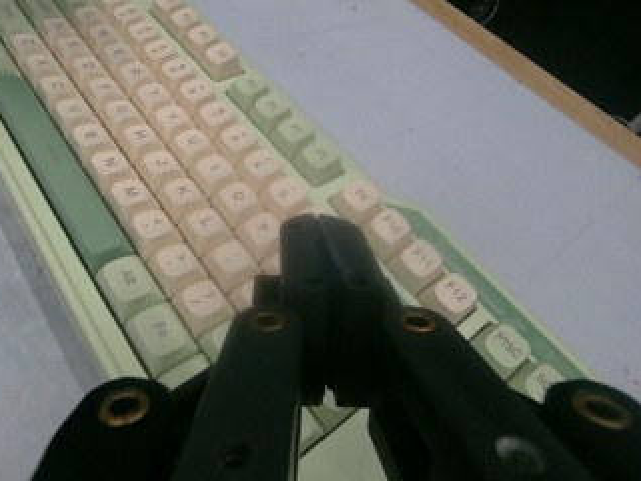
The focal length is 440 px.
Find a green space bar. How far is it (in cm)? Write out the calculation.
Position in the image: (97, 237)
Edge pixels: (39, 181), (75, 159)
Apparent size = √((75 − 39)² + (181 − 159)²) = 42 px
Physical size ≈ 1.7 cm
Depth = focal length × physical size / apparent size = 440 × 1.7 / 42 = 17.8 cm
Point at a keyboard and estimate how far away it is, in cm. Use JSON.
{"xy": [159, 155], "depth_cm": 19.3}
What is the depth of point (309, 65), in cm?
31.9
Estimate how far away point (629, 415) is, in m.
0.056
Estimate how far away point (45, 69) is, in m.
0.210
